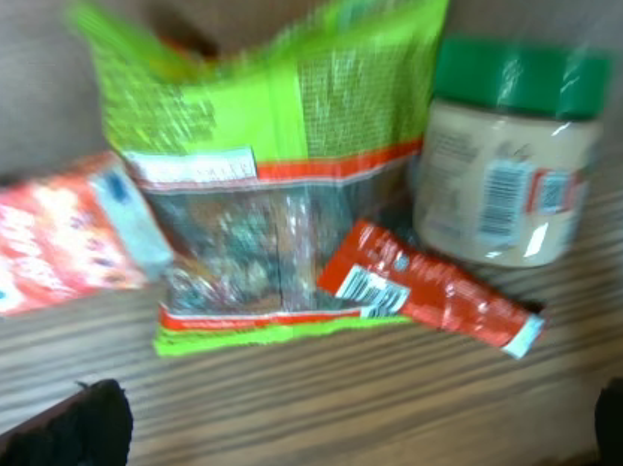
I need to move sideways to line up with the green ribbed lid, and the move is 0.06 m to the right.
From the lens, the red sachet near (380, 275) is about 0.21 m away.
In the gripper's forward direction, the gap from the tips to the green ribbed lid measures 0.10 m.
For the fingers to point right at the green ribbed lid, the wrist-cam view says move up.
